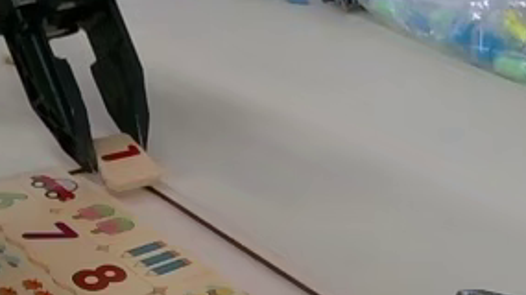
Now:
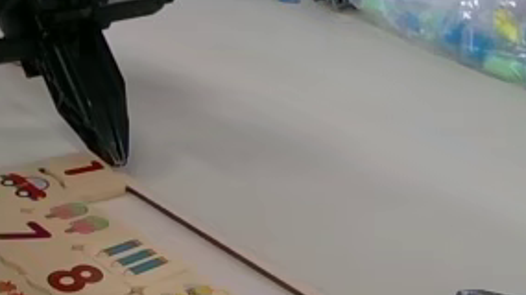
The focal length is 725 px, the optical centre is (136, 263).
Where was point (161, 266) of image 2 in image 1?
[184, 267]
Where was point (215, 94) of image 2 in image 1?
[226, 97]
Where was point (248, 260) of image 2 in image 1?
[261, 263]
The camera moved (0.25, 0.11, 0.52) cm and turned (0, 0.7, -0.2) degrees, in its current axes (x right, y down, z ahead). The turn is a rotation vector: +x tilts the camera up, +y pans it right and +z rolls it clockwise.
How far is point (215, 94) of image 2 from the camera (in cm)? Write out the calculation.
Match in image 1: (226, 97)
Lens distortion: small
Corrected for the turn = (226, 97) rotated by (0, -0.7, 0.2) degrees = (218, 98)
Disparity in y = 98 - 94 = 4 px, too small to triangulate
Depth by eye ≈ 48.5 cm
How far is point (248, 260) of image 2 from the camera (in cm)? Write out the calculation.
Match in image 1: (261, 263)
Lens distortion: small
Corrected for the turn = (261, 263) rotated by (0, -0.7, 0.2) degrees = (252, 263)
Disparity in x = 252 - 248 = 4 px, too small to triangulate
Depth by eye ≈ 30.7 cm
